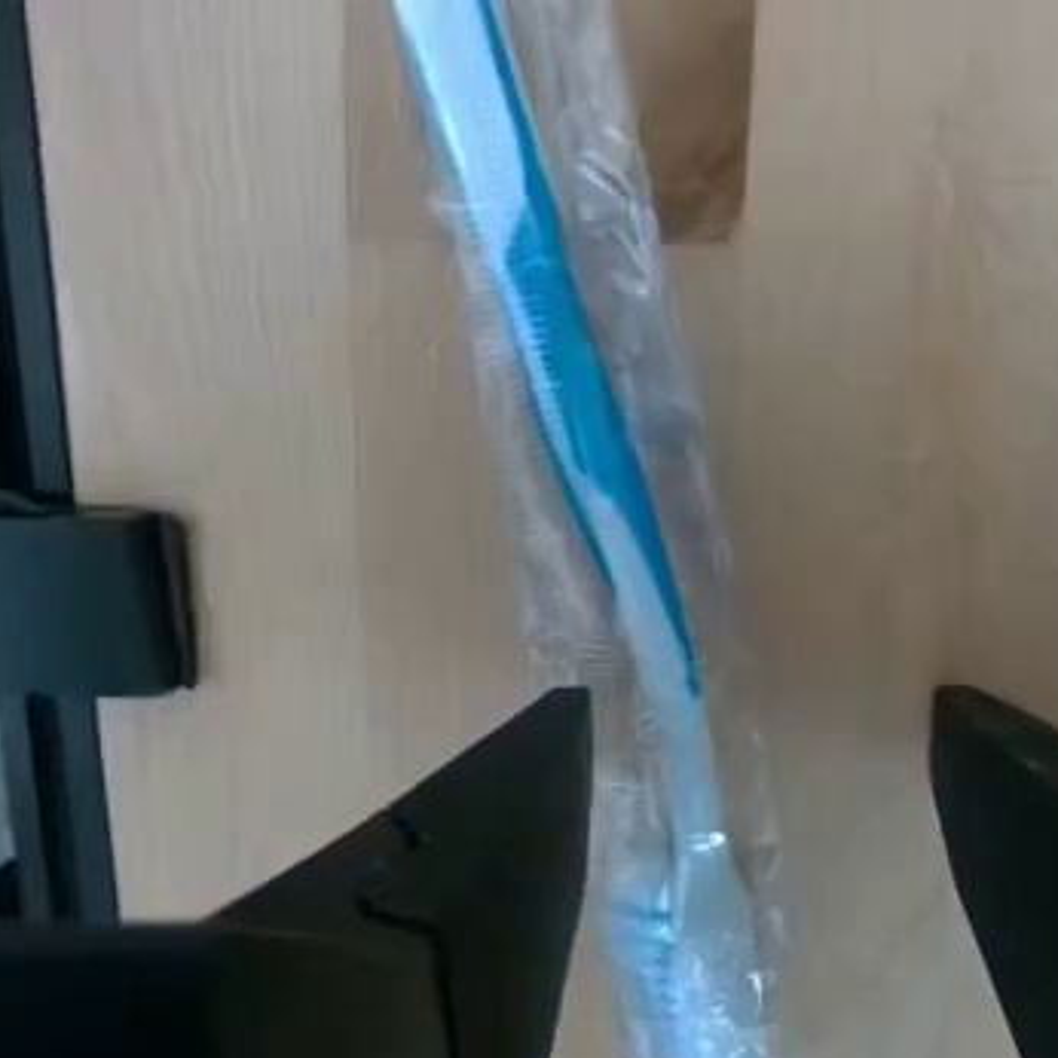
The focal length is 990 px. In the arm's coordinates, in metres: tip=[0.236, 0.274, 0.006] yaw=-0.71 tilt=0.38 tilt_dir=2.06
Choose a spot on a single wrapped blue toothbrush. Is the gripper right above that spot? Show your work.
Single wrapped blue toothbrush: at (585, 521)
Spot straight below the gripper: (774, 701)
Offset right in the image ≈ -0.023 m
Offset up in the image ≈ 0.020 m
Image right, in the arm's axes = (cos(yaw), sin(yaw)) = (cos(-0.71), sin(-0.71)) = (0.758, -0.652)
Image up, in the arm's axes = (-sin(yaw), cos(yaw)) = (0.652, 0.758)
Move = offset right · image right + offset up · image up = -0.023 · (0.758, -0.652) + 0.020 · (0.652, 0.758) = (-0.004, 0.030) m
Goal = tip + move = (0.236, 0.274) + (-0.004, 0.030) = (0.232, 0.304) m
Length of the move = √((-0.004)² + 0.030²) = 0.030 m
Lined up (within 0.02 m)? 0.030 ≥ 0.02, so no
